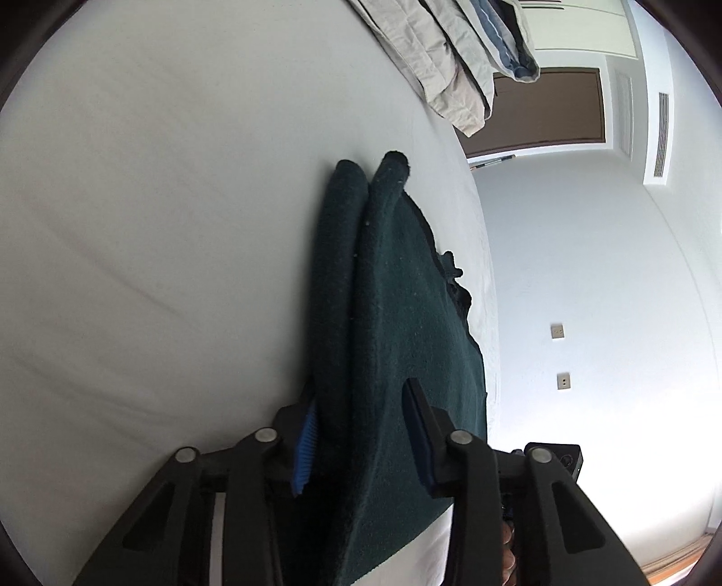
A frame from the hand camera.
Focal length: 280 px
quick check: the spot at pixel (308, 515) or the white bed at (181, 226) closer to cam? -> white bed at (181, 226)
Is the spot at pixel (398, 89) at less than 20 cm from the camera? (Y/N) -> N
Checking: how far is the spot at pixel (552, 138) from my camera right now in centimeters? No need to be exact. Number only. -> 187
